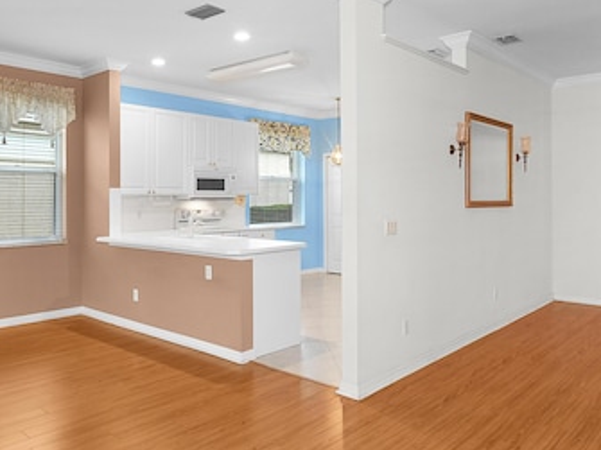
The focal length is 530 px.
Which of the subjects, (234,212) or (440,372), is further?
(234,212)

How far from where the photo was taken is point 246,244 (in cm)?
484

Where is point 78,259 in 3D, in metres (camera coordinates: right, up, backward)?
(-2.51, -0.38, -5.75)

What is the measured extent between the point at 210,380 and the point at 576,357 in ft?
9.70

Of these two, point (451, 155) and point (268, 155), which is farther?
point (268, 155)

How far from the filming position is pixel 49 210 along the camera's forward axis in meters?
5.55

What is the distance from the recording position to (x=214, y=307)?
4402 mm

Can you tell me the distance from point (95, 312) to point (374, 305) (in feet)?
11.1

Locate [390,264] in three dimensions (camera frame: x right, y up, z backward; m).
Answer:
(0.62, -0.27, -3.80)

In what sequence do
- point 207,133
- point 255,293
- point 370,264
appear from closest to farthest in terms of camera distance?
point 370,264 → point 255,293 → point 207,133

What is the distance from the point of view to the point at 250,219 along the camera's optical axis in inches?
314

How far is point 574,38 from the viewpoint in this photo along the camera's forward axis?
4.88m

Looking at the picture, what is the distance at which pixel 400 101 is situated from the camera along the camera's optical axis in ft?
12.6

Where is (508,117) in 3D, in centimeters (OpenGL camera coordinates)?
(212, 112, -555)

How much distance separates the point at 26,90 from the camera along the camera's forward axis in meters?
5.04

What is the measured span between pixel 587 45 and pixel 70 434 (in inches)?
212

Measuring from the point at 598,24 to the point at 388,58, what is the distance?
2082 mm

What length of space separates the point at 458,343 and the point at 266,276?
174 centimetres

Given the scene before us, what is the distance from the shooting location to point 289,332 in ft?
15.2

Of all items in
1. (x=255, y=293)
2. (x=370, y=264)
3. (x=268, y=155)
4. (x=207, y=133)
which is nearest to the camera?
(x=370, y=264)

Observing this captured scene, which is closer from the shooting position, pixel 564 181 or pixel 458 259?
pixel 458 259

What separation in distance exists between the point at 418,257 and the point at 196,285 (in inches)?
73.7

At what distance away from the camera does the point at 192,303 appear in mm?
4579
